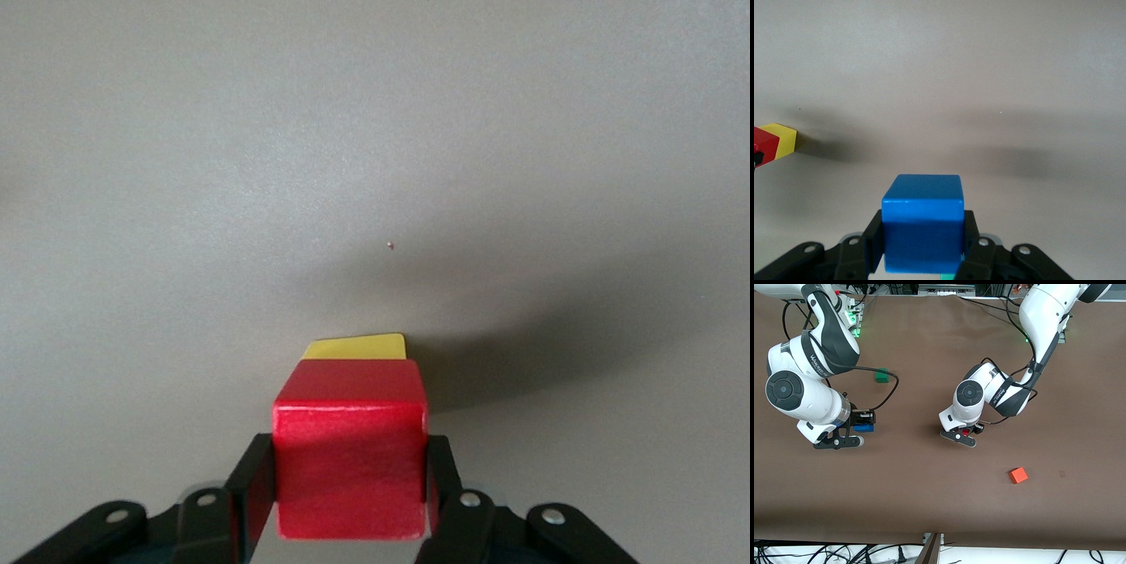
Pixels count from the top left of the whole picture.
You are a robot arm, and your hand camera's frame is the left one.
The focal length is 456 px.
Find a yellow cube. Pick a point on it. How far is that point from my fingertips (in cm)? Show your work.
Where the fingertips would meet: at (349, 459), depth: about 16.4 cm
Yellow cube: at (355, 348), depth: about 22.4 cm
Forward = object depth - fingertip depth = 22.4 - 16.4 = 6.0 cm
Right of the fingertips: about -0.1 cm
Down from the fingertips: about -3.2 cm
Total distance = sqrt(forward^2 + right^2 + down^2) = sqrt(6.0^2 + (-0.1)^2 + (-3.2)^2) = 6.8 cm
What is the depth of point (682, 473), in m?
0.254
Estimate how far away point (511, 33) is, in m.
0.217
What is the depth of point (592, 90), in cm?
22.1
